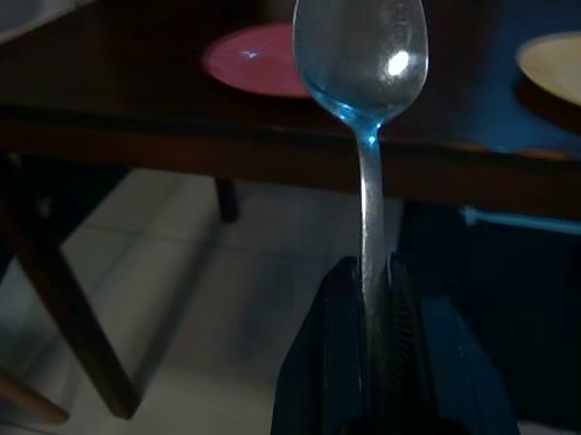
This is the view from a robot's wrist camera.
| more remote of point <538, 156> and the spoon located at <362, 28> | point <538, 156> |
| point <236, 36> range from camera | 54.3 centimeters |
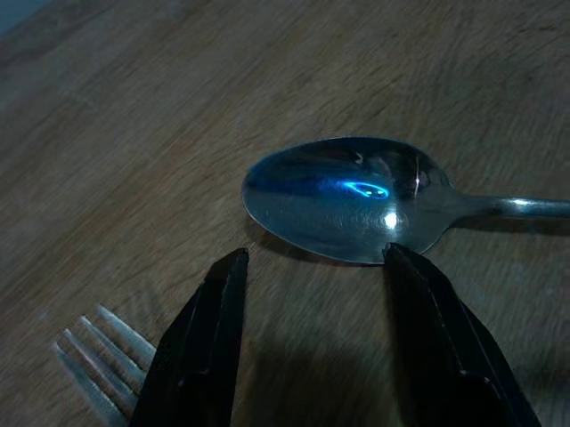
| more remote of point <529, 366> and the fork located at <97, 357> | the fork located at <97, 357> |
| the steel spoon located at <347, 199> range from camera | 10.8 centimeters |
